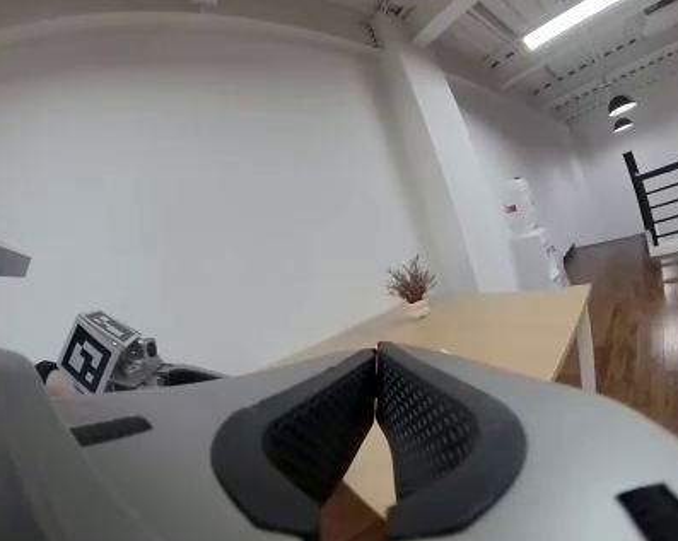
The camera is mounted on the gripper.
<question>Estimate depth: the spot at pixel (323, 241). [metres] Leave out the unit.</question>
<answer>1.208</answer>
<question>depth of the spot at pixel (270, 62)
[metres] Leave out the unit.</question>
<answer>1.085</answer>
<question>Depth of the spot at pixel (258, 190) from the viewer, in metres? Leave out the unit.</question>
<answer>1.074</answer>
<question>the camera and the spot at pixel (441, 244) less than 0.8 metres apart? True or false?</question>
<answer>False.</answer>
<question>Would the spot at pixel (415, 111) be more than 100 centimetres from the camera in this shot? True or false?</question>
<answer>True.</answer>
